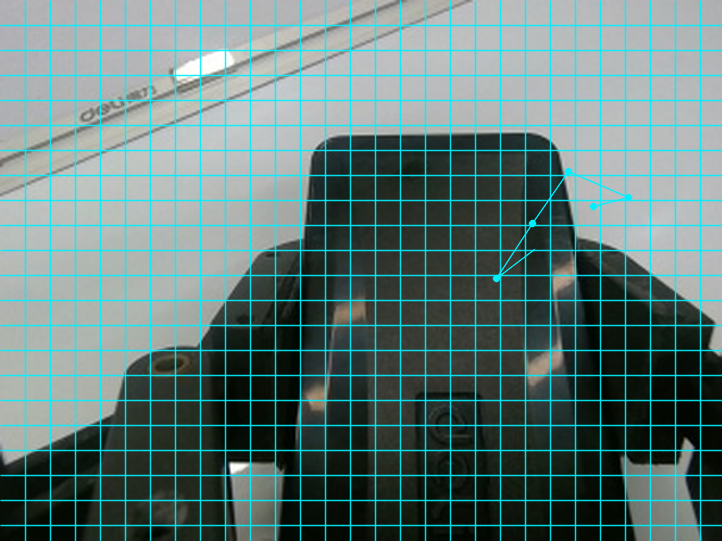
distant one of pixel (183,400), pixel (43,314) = pixel (43,314)
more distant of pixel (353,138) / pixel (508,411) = pixel (353,138)
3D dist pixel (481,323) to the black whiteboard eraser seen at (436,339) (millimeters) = 8
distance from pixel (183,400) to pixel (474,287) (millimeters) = 46
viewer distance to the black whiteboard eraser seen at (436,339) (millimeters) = 75
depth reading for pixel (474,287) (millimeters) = 78
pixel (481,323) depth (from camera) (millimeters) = 76
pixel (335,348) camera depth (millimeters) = 75
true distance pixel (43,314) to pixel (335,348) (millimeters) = 86
